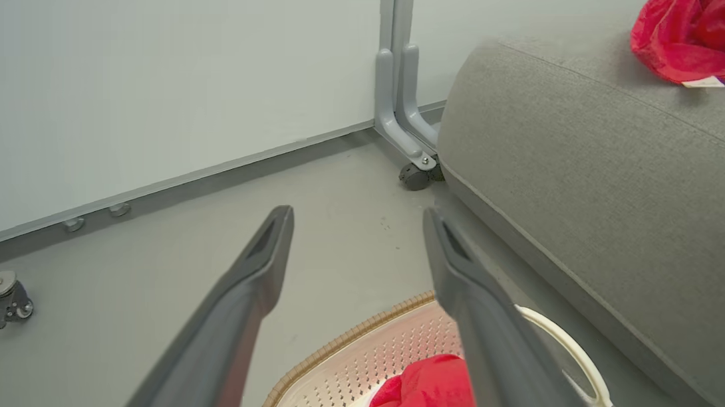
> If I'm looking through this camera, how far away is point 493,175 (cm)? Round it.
49 centimeters
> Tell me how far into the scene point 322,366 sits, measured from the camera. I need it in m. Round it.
0.32 meters
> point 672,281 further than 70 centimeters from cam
no
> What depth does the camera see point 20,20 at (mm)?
372 millimeters
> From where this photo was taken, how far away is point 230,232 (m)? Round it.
0.62 meters
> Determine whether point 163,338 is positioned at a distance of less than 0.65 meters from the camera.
yes
